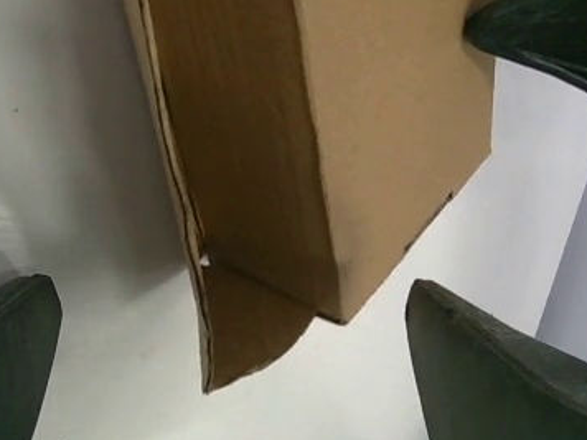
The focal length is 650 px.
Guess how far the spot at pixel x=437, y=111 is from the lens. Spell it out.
one hundred seventy-seven millimetres
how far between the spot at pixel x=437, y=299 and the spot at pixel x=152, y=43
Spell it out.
seventy-nine millimetres
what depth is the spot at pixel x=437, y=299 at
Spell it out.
one hundred twenty-eight millimetres
